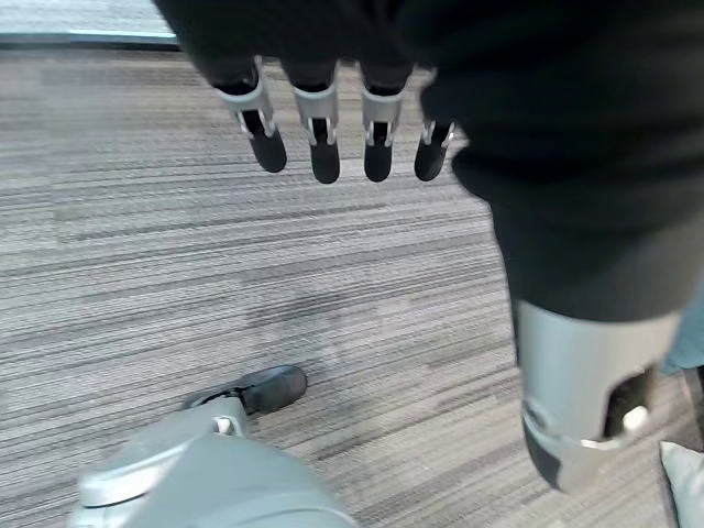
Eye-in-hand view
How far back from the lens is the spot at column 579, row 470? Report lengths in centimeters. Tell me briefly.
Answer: The estimated depth of the spot at column 579, row 470 from the camera is 8.9 cm.
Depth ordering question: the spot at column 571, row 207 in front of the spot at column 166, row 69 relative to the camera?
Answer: Yes.
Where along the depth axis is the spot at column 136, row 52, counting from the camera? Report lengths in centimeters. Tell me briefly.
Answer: From the lens, the spot at column 136, row 52 is about 60.1 cm away.
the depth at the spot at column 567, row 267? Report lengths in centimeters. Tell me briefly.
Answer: From the viewpoint of this photo, the spot at column 567, row 267 is 6.3 cm away.
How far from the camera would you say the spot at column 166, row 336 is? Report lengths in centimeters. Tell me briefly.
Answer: The depth of the spot at column 166, row 336 is 54.9 cm.
